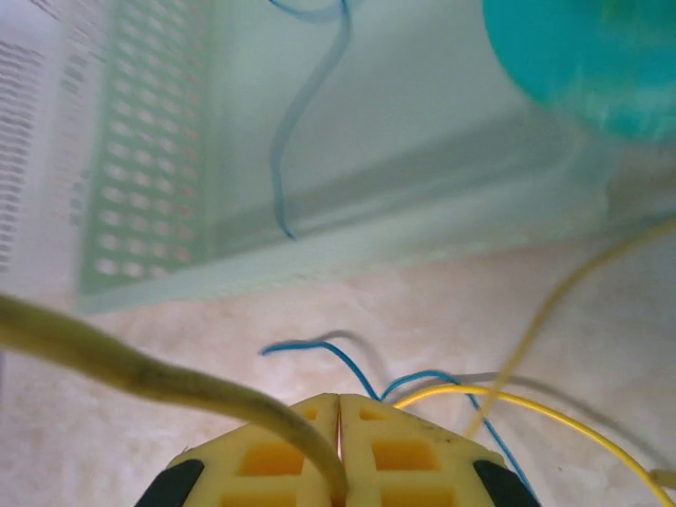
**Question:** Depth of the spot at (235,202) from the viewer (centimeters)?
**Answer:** The depth is 28.0 centimeters.

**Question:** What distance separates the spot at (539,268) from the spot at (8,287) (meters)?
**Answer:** My estimate is 0.264 meters.

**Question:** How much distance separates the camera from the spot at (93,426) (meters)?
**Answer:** That's 0.361 meters.

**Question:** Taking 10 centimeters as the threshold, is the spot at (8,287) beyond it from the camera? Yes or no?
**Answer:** Yes.

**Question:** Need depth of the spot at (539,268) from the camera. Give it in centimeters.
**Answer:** Roughly 15.8 centimeters.

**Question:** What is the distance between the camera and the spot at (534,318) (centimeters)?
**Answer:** Maybe 15.6 centimeters.

